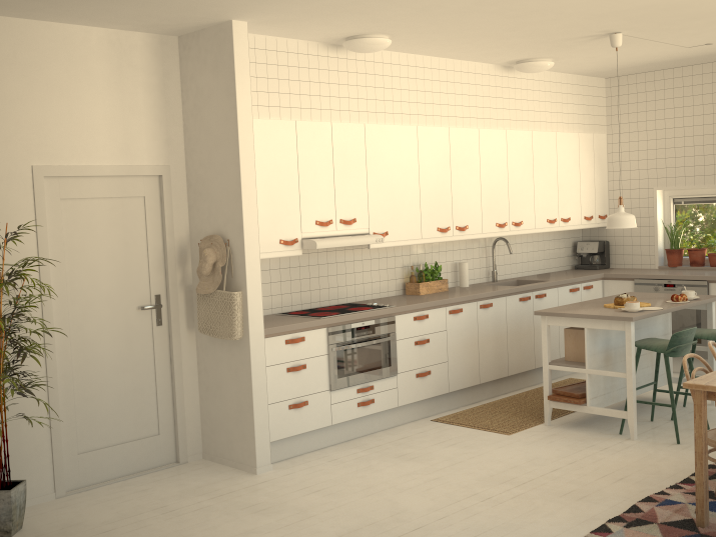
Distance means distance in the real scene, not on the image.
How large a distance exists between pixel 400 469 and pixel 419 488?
1.35 feet

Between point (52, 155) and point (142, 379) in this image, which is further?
point (142, 379)

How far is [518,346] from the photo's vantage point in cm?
781

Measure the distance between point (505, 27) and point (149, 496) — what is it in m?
3.92

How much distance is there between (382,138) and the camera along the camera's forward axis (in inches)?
271

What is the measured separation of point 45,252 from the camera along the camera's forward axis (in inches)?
210

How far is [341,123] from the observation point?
259 inches

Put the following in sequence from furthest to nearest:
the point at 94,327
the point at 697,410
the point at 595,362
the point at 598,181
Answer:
1. the point at 598,181
2. the point at 595,362
3. the point at 94,327
4. the point at 697,410

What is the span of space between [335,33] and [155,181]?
160 cm

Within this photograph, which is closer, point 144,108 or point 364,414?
point 144,108

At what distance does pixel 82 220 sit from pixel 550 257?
515 centimetres

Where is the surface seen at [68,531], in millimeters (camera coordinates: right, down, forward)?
(-1582, 1440, 4841)

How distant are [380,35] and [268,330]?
2.22m

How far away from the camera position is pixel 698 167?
8.57 meters

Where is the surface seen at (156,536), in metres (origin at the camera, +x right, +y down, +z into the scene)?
(-1.07, 1.43, 4.71)

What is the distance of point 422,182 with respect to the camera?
722 centimetres

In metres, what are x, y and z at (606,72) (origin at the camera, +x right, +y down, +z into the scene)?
(2.44, -1.93, 8.75)

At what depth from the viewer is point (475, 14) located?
18.8 ft

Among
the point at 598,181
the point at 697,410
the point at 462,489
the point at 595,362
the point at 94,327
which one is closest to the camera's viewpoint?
the point at 697,410

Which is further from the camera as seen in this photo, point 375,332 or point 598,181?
point 598,181

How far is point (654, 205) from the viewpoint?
8.92 m

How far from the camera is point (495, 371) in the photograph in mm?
7579

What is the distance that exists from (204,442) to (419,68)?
3390mm
